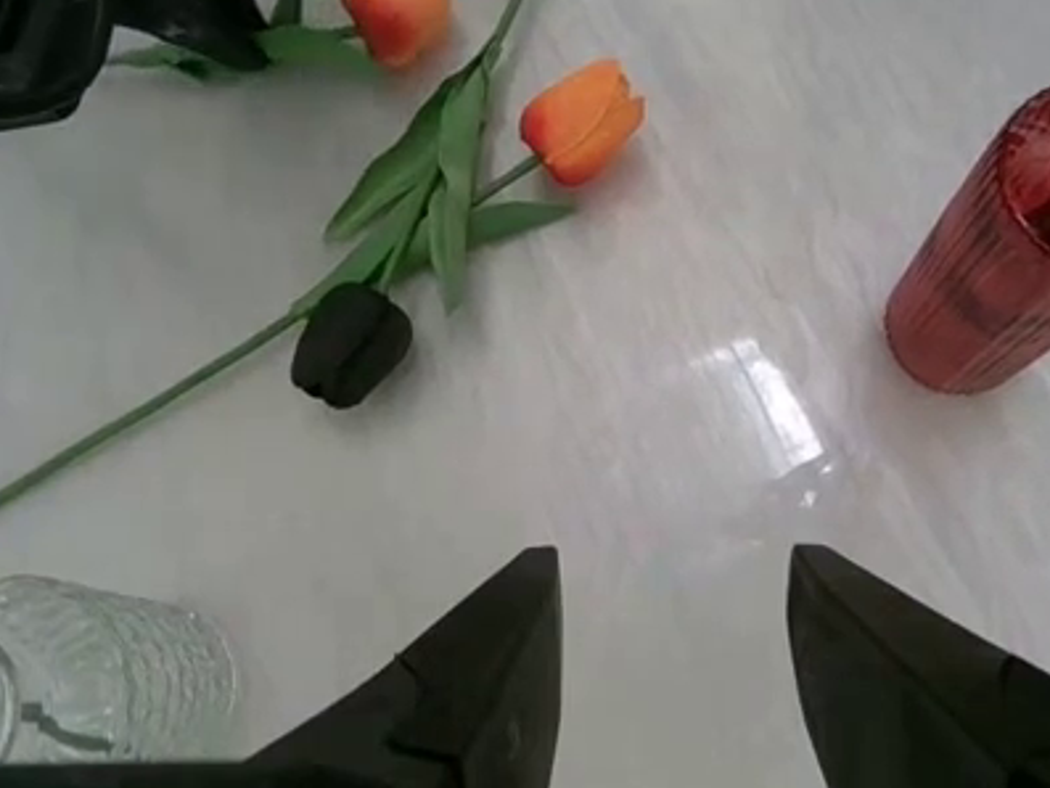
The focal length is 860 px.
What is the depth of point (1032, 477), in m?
0.29
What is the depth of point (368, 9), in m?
0.32
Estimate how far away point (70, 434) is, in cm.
33.0
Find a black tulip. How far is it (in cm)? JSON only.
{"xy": [347, 350], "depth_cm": 29.2}
